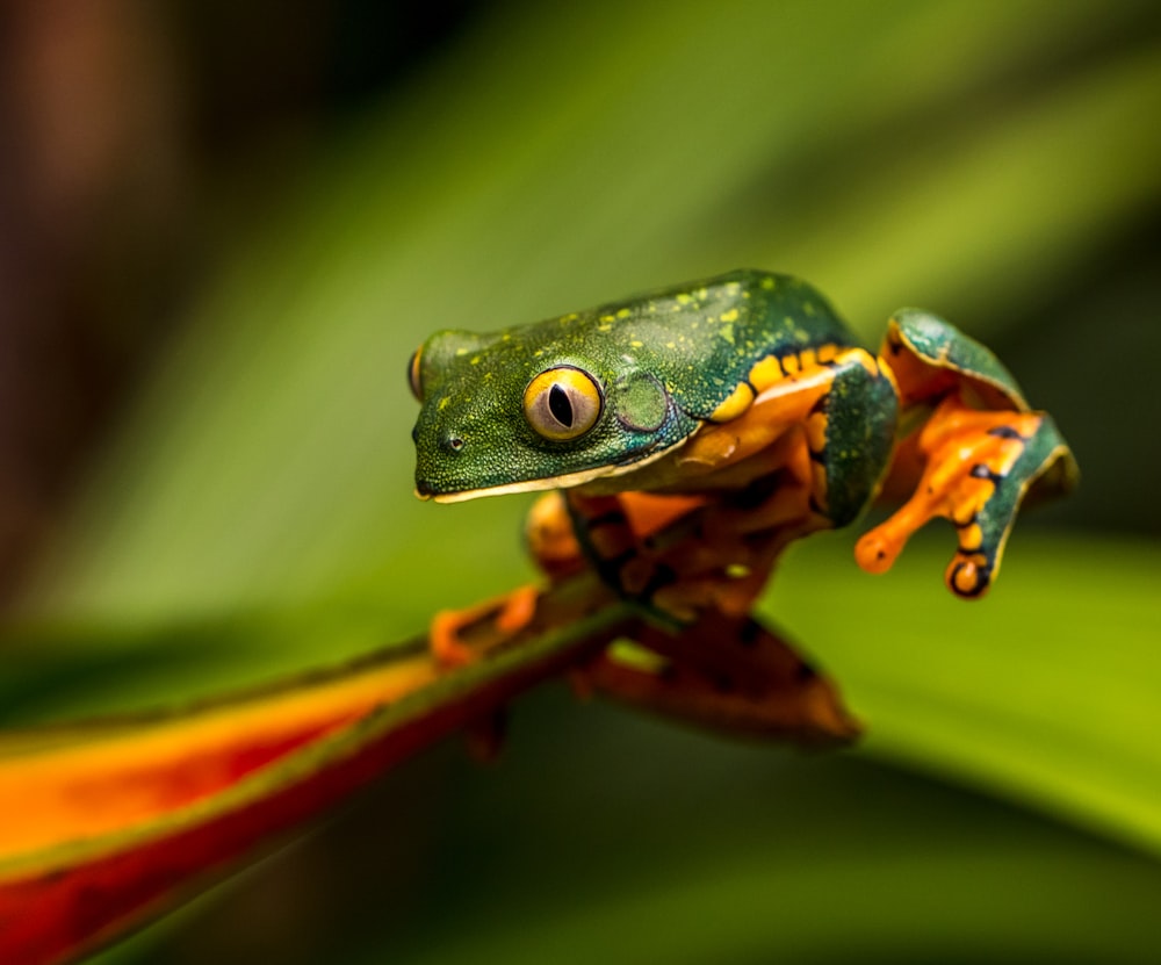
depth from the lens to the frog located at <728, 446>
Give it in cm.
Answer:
Seen from the camera, the frog located at <728, 446> lies at a depth of 16 cm.
